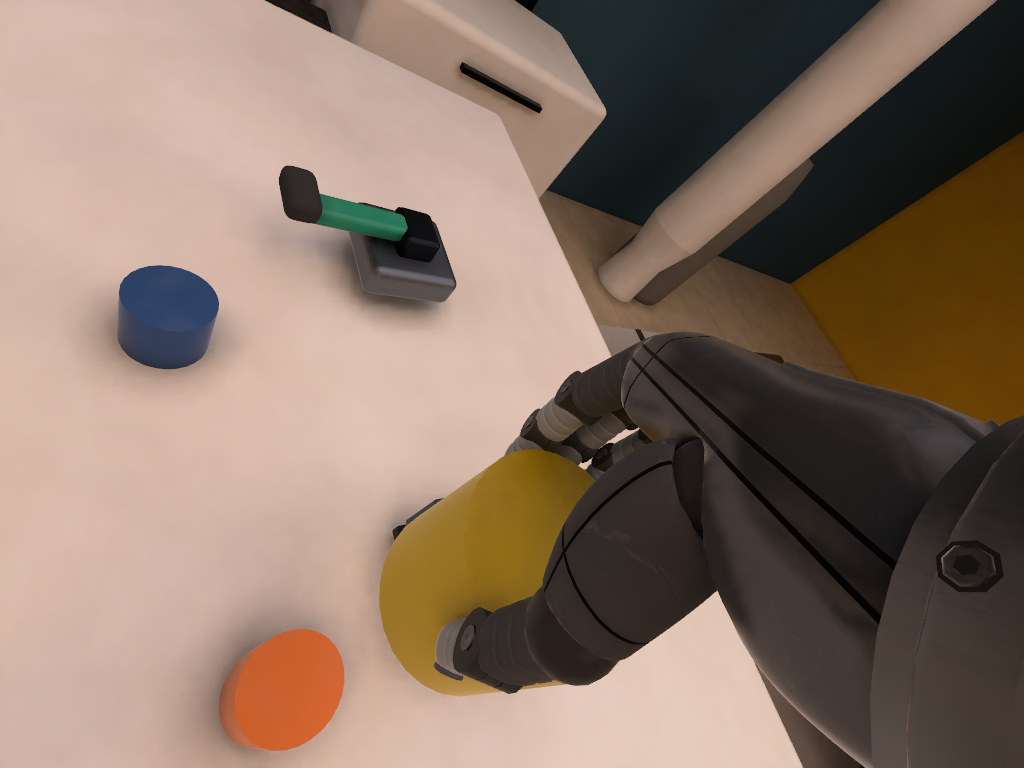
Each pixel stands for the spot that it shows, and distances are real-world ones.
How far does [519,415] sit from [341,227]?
323 millimetres

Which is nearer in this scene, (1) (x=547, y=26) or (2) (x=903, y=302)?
(1) (x=547, y=26)

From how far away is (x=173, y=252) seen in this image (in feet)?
1.577

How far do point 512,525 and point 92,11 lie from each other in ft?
2.728

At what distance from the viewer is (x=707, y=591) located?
74mm

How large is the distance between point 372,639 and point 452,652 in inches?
13.84

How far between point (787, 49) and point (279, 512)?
10.583 feet

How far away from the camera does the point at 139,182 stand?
1.632ft

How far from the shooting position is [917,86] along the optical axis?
3.067m

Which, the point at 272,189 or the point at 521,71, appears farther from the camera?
the point at 521,71

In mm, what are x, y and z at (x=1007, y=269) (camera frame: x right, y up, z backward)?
(4270, 987, -4081)

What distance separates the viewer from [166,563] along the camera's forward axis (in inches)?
13.97

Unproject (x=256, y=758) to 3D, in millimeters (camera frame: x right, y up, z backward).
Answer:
(-178, -261, -330)

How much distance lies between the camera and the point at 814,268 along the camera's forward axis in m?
5.187

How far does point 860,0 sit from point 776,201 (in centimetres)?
114.2

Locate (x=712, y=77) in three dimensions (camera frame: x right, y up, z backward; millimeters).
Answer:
(1050, 1604, -2479)

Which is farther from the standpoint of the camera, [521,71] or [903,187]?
[903,187]

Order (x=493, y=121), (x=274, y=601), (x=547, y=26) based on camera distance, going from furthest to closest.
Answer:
(x=547, y=26) > (x=493, y=121) > (x=274, y=601)

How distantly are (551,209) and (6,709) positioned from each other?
9.087ft

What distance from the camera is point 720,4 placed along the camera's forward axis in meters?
2.136

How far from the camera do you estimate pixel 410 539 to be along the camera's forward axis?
0.162 m

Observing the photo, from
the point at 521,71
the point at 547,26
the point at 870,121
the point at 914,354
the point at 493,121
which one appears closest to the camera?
the point at 493,121

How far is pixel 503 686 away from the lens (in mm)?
106
